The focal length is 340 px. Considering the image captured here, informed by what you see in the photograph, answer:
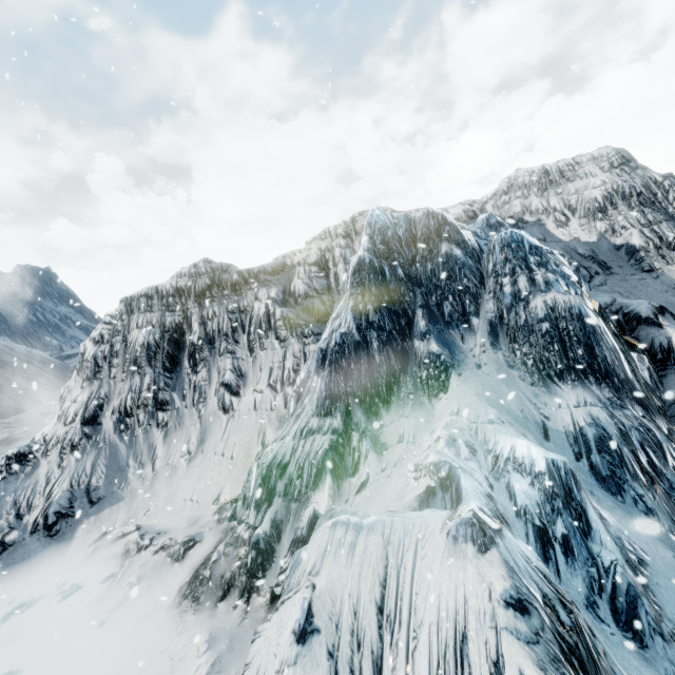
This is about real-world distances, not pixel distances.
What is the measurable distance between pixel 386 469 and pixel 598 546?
7.90ft

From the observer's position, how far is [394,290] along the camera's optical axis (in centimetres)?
743

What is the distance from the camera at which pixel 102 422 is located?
8.31 m

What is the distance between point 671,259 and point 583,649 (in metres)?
8.95

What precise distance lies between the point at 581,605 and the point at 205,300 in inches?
395

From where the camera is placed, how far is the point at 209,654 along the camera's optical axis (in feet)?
11.9

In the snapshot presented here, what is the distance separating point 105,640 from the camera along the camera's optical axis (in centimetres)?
426

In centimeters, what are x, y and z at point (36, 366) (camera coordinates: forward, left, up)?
(2845, 2539, -245)

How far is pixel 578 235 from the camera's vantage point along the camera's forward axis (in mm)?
8805

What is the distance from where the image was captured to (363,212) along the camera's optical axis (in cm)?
1273

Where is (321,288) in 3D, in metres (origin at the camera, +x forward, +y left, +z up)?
(10.71, 0.52, 1.56)

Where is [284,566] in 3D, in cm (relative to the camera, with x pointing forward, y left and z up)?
(434, 68, -295)

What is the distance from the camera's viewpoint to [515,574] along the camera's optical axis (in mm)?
2354

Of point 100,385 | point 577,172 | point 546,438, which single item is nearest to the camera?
point 546,438

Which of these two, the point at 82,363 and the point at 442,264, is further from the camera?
the point at 82,363

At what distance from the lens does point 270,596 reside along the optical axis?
13.4 feet

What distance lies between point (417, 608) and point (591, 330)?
16.4ft

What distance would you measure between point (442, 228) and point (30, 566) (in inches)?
423

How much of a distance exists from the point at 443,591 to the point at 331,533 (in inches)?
45.0

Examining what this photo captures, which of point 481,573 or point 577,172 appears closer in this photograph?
point 481,573

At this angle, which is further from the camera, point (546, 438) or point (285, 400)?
point (285, 400)

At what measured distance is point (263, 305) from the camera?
10.1 m

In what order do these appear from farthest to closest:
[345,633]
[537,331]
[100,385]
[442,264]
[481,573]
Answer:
[100,385] → [442,264] → [537,331] → [345,633] → [481,573]
